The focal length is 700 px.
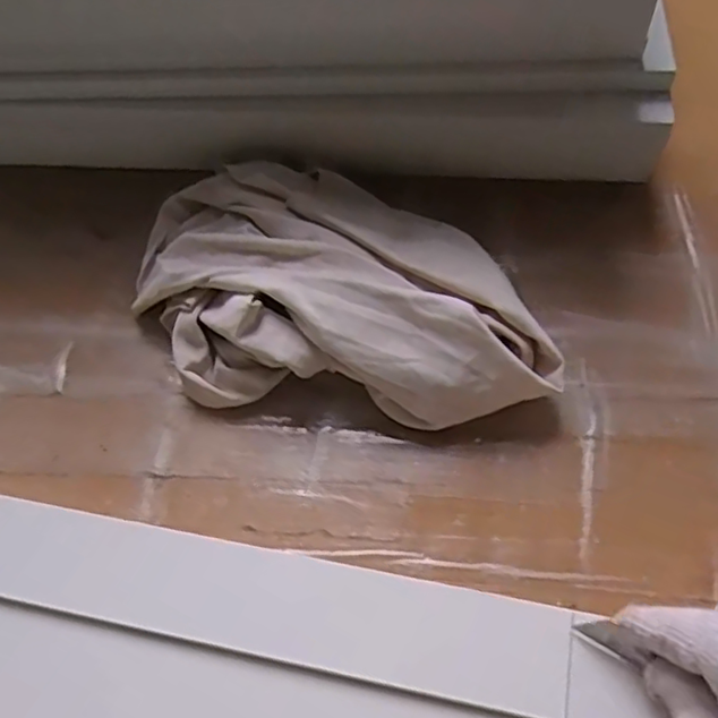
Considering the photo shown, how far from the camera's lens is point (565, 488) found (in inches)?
12.44

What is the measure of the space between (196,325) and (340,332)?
3.02 inches

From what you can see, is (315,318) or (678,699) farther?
(315,318)

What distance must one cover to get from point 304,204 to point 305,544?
6.82 inches

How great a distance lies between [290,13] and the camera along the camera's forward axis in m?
0.360

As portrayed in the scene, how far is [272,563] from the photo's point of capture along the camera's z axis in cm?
28.6

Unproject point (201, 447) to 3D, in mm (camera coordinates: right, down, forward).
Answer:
(-76, 43, 338)

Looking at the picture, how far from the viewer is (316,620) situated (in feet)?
0.920

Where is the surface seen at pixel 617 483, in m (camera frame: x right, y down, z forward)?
(0.116, 0.055, 0.315)

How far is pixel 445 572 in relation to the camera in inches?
11.88

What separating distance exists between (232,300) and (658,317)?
0.213 metres

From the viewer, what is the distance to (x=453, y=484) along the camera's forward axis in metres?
0.319

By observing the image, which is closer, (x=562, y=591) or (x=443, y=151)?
(x=562, y=591)

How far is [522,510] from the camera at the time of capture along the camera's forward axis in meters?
0.312

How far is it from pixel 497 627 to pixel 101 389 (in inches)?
8.75

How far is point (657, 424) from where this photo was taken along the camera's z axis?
1.069 ft

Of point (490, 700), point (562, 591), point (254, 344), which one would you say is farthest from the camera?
point (254, 344)

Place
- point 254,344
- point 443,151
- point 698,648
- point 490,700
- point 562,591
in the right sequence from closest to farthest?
point 698,648
point 490,700
point 562,591
point 254,344
point 443,151

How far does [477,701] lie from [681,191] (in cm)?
29.1

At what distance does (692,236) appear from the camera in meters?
0.378

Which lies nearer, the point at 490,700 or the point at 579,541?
the point at 490,700

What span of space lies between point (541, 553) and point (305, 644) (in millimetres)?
107

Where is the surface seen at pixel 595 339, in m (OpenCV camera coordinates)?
(0.118, -0.010, 0.351)
